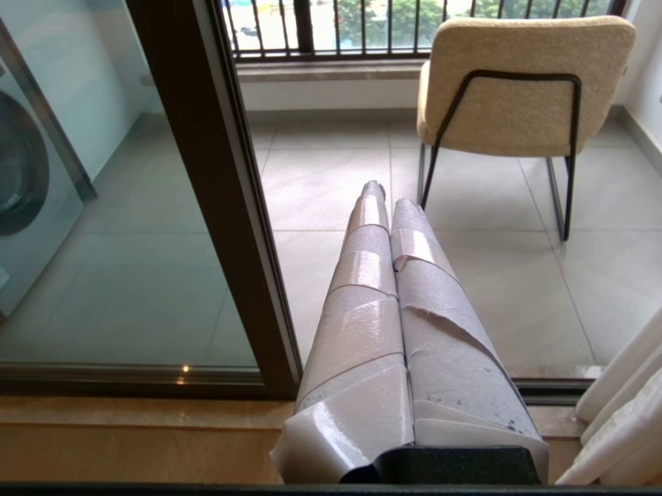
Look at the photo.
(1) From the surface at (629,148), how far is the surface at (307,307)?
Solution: 1.50 m.
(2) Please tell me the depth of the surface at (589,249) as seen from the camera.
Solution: 1.47 m.
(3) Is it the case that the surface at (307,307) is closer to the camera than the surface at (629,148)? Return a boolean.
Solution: True
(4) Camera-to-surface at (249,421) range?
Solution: 1.16 m.
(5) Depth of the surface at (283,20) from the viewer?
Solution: 1.99 m.
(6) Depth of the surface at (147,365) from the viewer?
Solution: 1.14 m.
